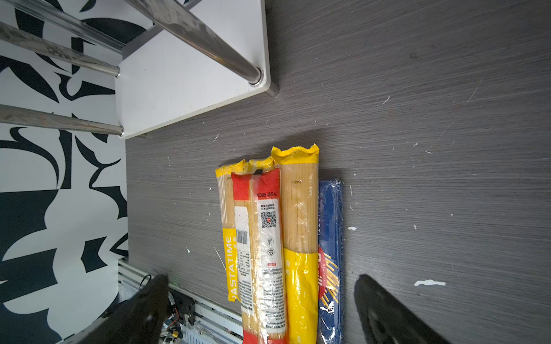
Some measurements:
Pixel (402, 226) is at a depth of 28.0 cm.
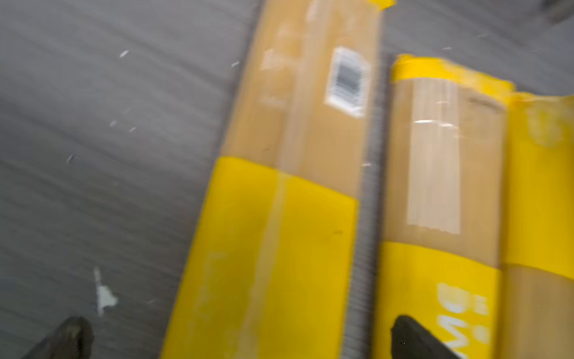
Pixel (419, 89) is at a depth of 20.5 cm.
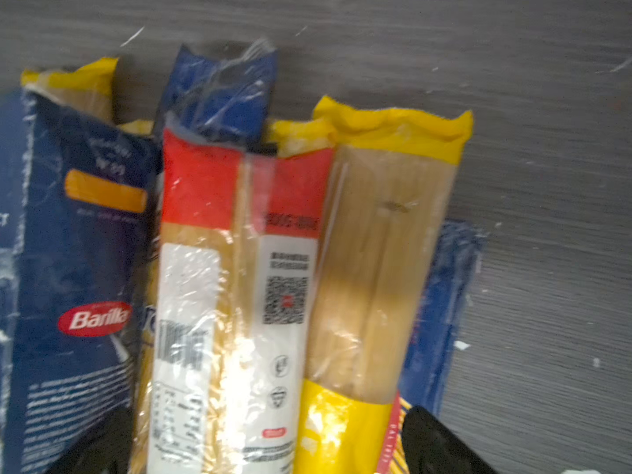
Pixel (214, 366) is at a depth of 13.9 cm.
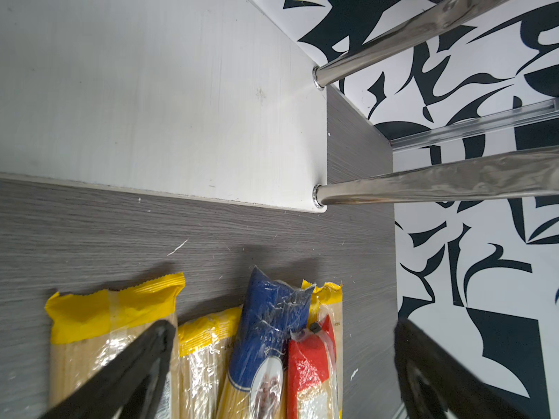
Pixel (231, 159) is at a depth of 21.3 cm.
